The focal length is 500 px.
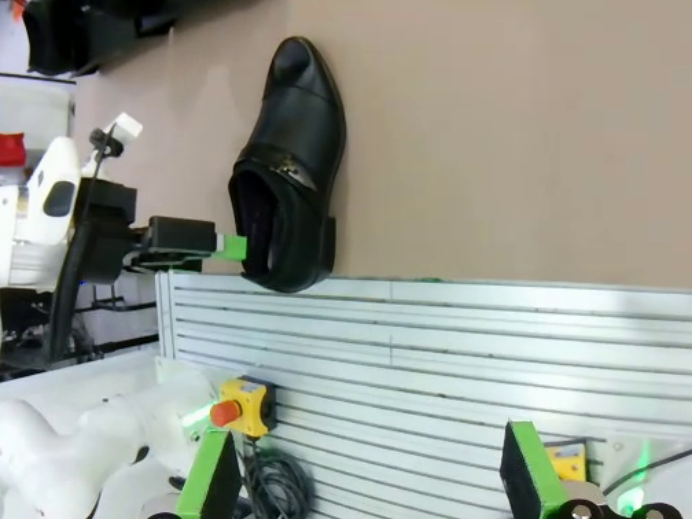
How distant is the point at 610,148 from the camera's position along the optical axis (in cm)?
37.1

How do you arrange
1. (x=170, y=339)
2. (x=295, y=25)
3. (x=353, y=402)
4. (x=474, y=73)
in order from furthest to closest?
(x=170, y=339)
(x=353, y=402)
(x=295, y=25)
(x=474, y=73)

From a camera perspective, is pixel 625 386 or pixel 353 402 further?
pixel 353 402

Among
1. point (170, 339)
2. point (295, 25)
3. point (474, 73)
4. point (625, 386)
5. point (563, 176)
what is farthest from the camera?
point (170, 339)

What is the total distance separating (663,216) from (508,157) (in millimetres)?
146

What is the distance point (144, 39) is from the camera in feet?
2.320

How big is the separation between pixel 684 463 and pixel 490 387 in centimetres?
25.7

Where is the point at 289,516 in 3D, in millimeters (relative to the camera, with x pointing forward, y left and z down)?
(759, 99, 431)

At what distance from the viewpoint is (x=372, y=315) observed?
0.672 meters

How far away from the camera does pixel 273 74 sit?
1.683 ft

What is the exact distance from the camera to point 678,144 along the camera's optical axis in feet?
1.106

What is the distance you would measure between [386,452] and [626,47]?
0.590 m

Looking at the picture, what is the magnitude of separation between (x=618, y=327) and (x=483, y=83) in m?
0.302

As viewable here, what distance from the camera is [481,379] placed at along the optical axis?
58.9 centimetres

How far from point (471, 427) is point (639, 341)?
0.239m

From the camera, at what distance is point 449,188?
45.5 cm

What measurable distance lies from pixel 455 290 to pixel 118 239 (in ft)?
1.289

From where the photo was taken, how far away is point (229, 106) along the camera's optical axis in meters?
0.604

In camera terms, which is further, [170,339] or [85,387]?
[85,387]

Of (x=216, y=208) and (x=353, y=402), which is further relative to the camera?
(x=353, y=402)

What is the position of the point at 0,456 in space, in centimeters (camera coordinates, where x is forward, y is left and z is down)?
(55.1, 49.8, 27.0)

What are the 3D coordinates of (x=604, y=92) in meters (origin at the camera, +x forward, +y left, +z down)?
(0.367, -0.217, -0.145)

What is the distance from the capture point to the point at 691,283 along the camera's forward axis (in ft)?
1.114
